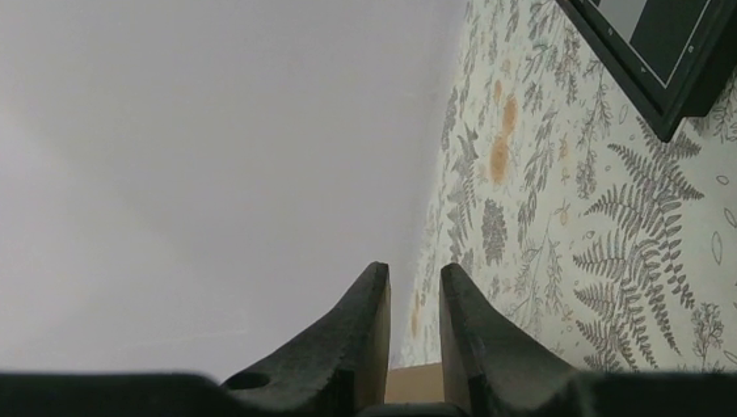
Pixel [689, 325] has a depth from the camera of 22.2 centimeters.
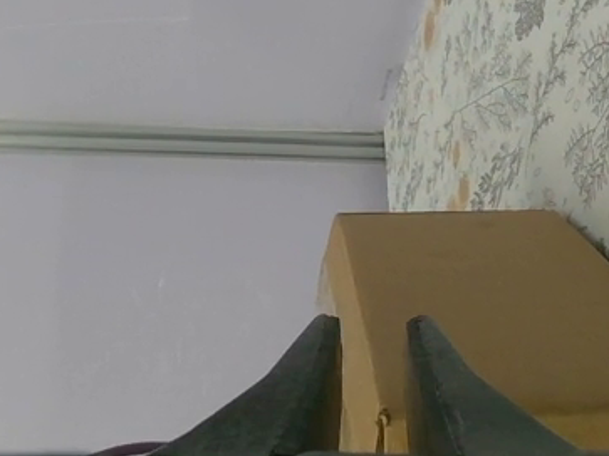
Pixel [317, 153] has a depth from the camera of 99.1 centimeters.
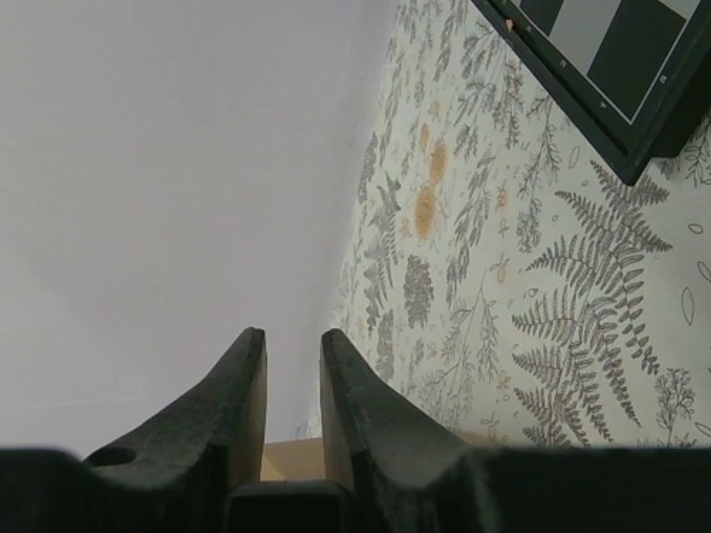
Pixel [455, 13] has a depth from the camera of 42.0 centimeters.
